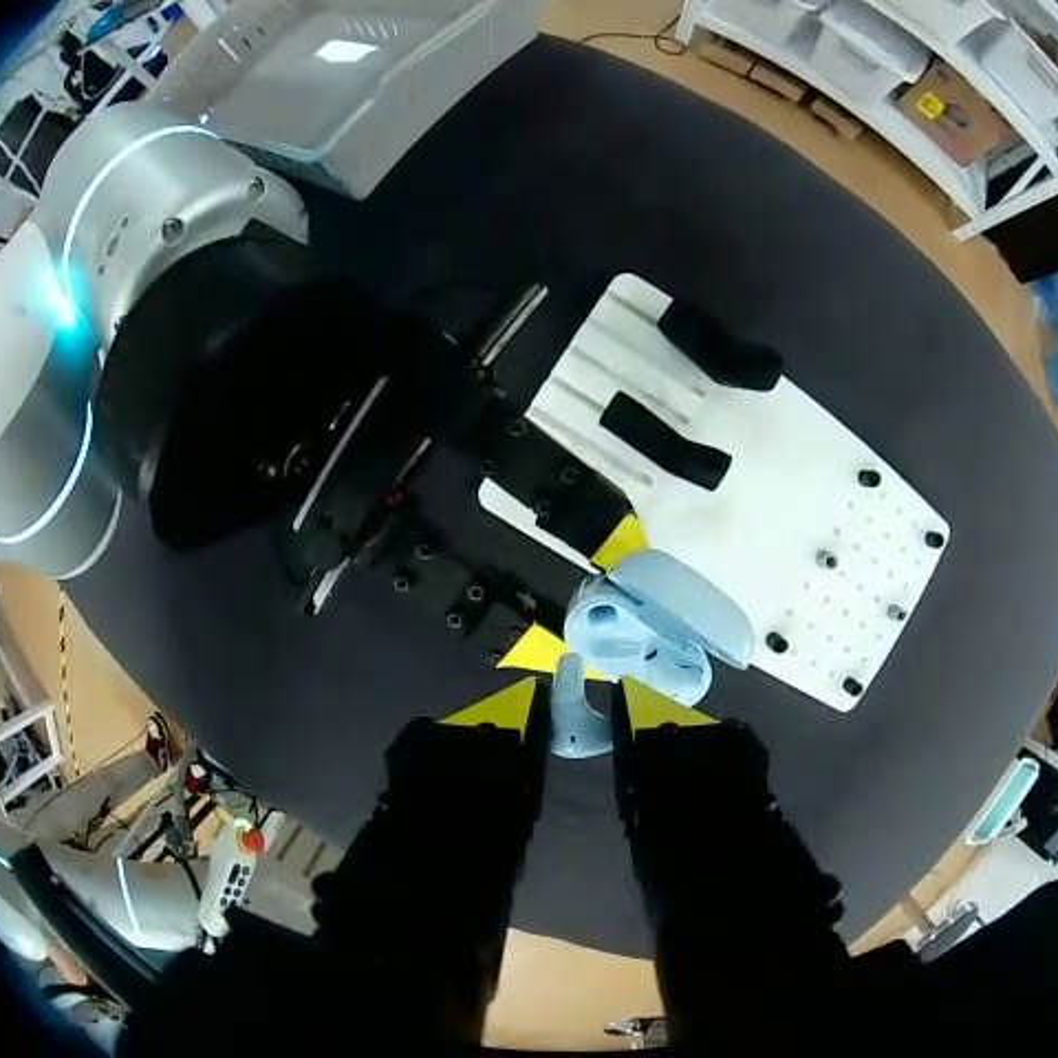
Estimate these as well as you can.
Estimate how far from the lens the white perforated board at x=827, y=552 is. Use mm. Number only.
268
